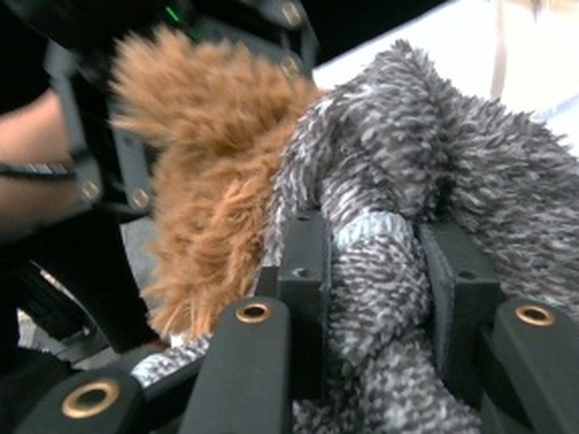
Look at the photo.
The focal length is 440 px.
Query: I'd like the distance from the camera to the surface at (222,362). In mm, please. Roughly is fine.
Result: 62
Query: Given 50 millimetres, is the surface at (358,422) nearer the camera than that? Yes or no?
Result: No.
Query: Depth-wise, the surface at (116,186) or the surface at (509,192): which comes first?
Result: surface at (509,192)
Query: which of the surface at (307,134) and the surface at (436,356) does the camera see from farther away
Result: surface at (307,134)
Query: How much distance separates the camera from the surface at (402,204) in mm? Roughly is fine.
Result: 97
Query: how far between the surface at (307,134) and the surface at (436,356)
In mm, please. Roughly is fine.
Result: 58
